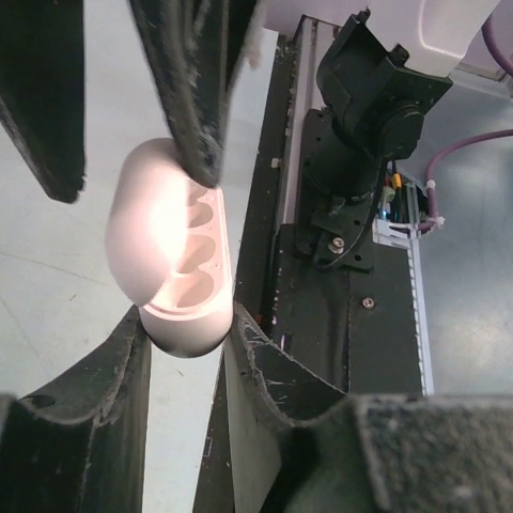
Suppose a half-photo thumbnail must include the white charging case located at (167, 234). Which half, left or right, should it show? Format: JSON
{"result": "left"}
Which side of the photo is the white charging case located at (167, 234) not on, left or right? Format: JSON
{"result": "right"}
